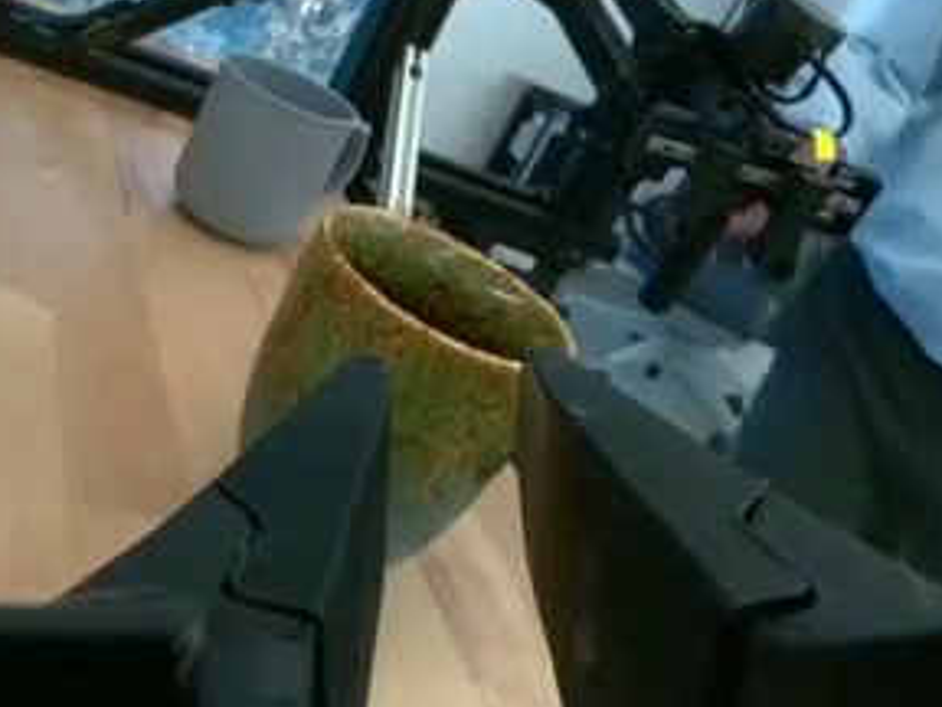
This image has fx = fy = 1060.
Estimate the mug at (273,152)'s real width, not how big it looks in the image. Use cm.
~10.0 cm
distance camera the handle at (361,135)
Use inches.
~27.5 in
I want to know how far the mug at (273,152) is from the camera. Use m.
~0.624 m
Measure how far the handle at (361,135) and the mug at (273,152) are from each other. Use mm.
~92 mm
